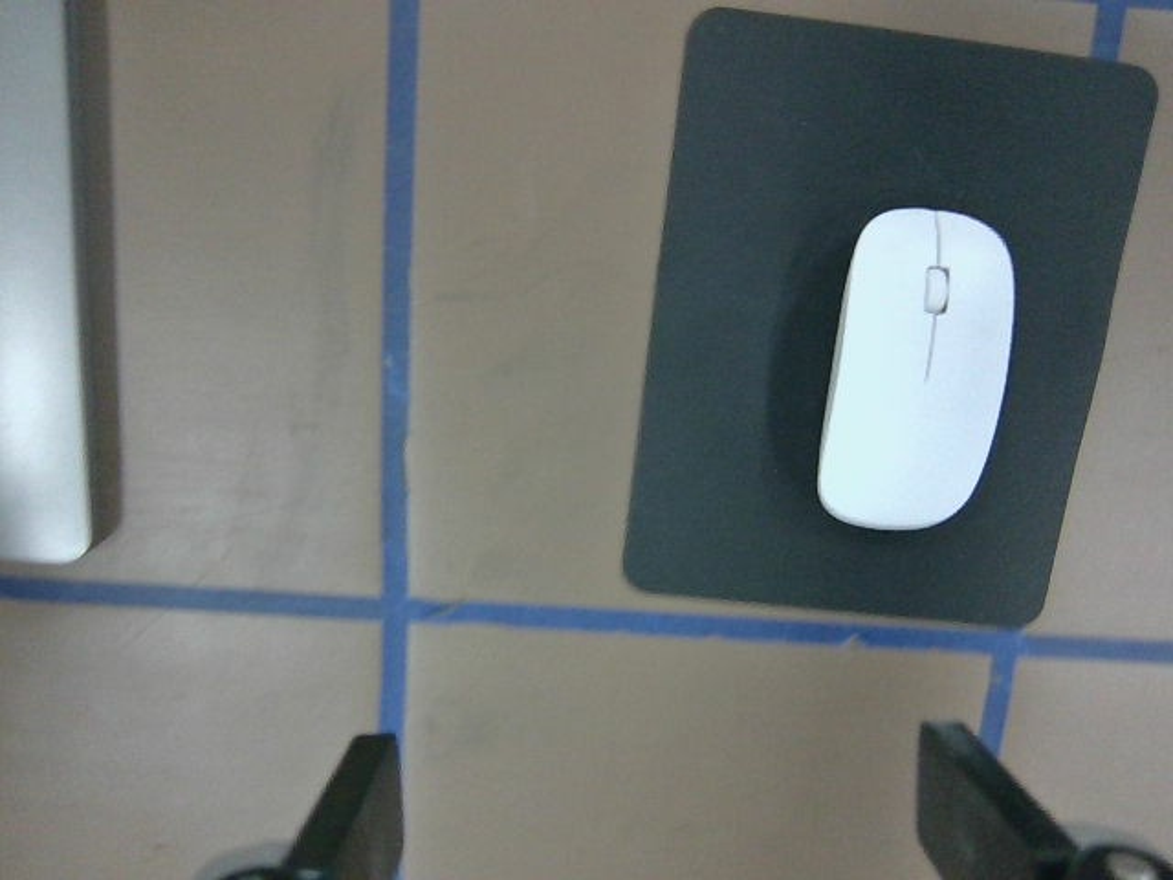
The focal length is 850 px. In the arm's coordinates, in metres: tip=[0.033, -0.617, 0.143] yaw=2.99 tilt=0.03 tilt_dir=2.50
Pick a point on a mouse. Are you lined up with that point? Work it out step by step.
Mouse: pixel (926, 312)
Spot straight below the gripper: (611, 540)
Gap right in the image ≈ 0.106 m
Gap up in the image ≈ 0.082 m
Image right, in the arm's axes = (cos(yaw), sin(yaw)) = (cos(2.99), sin(2.99)) = (-0.989, 0.151)
Image up, in the arm's axes = (-sin(yaw), cos(yaw)) = (-0.151, -0.989)
Move = gap right × image right + gap up × image up = 0.106 × (-0.989, 0.151) + 0.082 × (-0.151, -0.989) = (-0.117, -0.065) m
Target = tip + move = (0.033, -0.617) + (-0.117, -0.065) = (-0.084, -0.682) m
Distance to move = √((-0.117)² + (-0.065)²) = 0.134 m
Lined up (within 0.02 m)? 0.134 ≥ 0.02, so no
